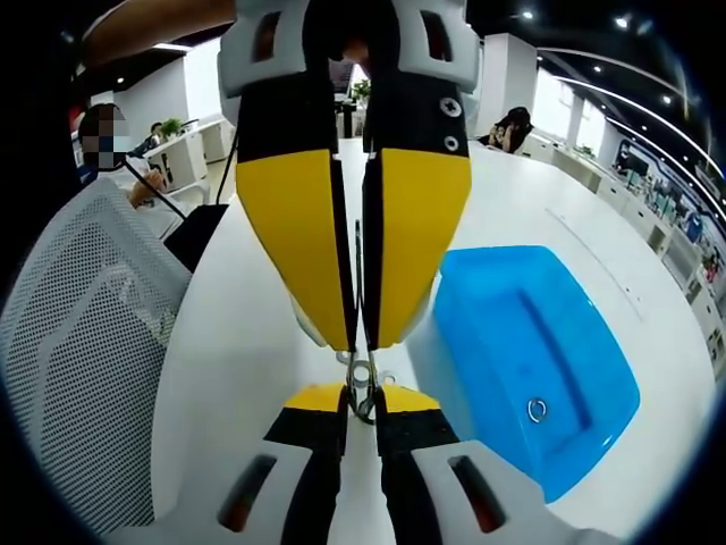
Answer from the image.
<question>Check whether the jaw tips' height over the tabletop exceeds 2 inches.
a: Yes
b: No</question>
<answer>b</answer>
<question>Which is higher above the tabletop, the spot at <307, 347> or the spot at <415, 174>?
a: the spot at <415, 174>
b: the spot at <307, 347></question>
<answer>a</answer>
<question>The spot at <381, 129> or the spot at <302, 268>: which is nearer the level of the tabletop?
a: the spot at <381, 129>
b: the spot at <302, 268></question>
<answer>b</answer>
